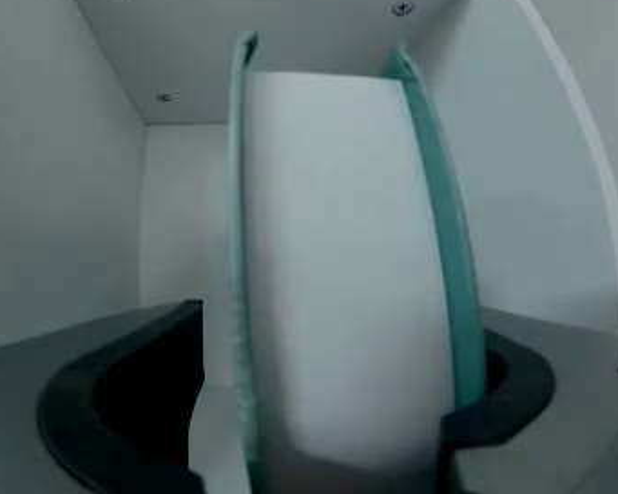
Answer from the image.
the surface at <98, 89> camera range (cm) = 13.9
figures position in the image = not in the image
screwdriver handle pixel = no screwdriver handle in view
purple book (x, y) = not found
